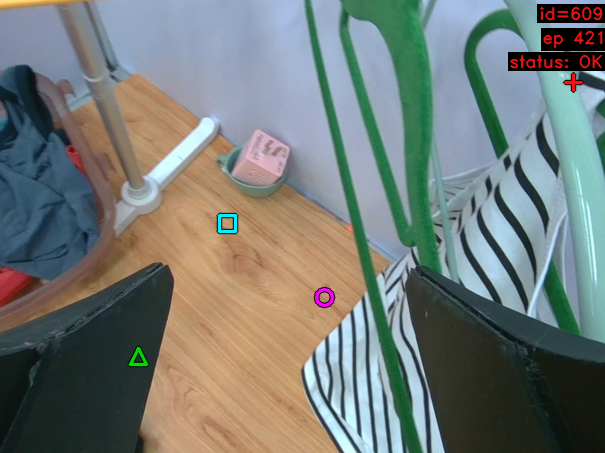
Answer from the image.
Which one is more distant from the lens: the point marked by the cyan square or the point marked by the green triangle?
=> The point marked by the cyan square.
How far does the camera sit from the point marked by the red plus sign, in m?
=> 0.147 m.
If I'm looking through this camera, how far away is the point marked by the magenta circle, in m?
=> 0.599 m.
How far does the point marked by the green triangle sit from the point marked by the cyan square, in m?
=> 0.534 m.
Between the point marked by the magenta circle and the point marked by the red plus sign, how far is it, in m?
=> 0.482 m.
